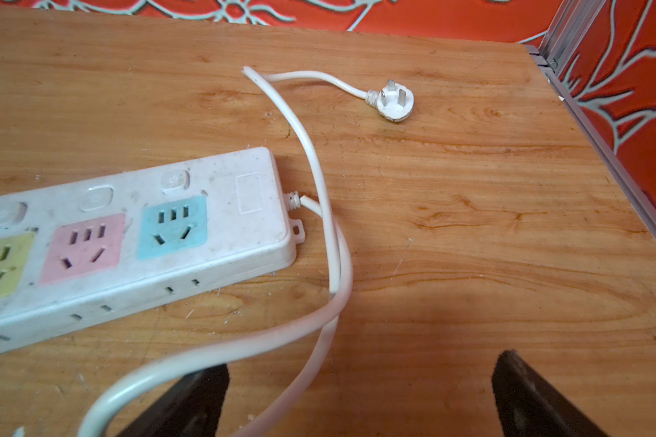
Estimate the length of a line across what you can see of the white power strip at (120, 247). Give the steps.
Actual span ≈ 8.2 cm
Endpoints: (99, 177), (139, 311)
Apparent span = √((139 − 99)² + (311 − 177)²) = 140 px
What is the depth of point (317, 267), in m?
0.183
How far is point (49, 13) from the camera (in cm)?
35.3
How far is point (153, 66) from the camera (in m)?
0.302
